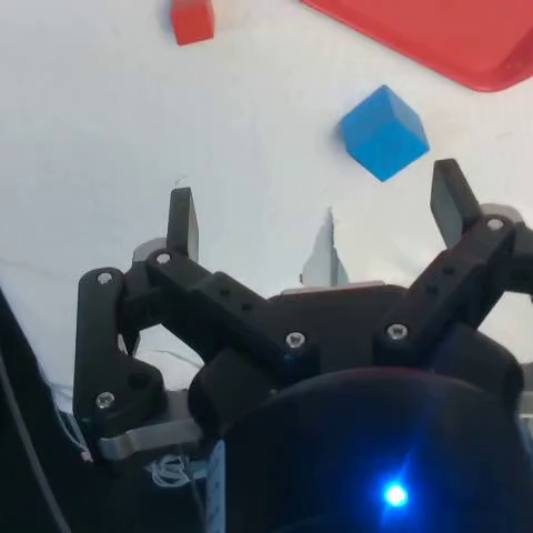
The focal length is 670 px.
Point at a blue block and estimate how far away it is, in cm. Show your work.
Pixel: (382, 130)
Opposite edges: (359, 104), (408, 164)
Apparent size = sqrt((408 - 359)^2 + (164 - 104)^2) = 77 px
Physical size: about 6.8 cm
Depth = focal length * physical size / apparent size = 670 * 6.8 / 77 = 59.2 cm
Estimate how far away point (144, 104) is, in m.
0.597
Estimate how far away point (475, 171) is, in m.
0.641
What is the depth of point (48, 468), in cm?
113.4
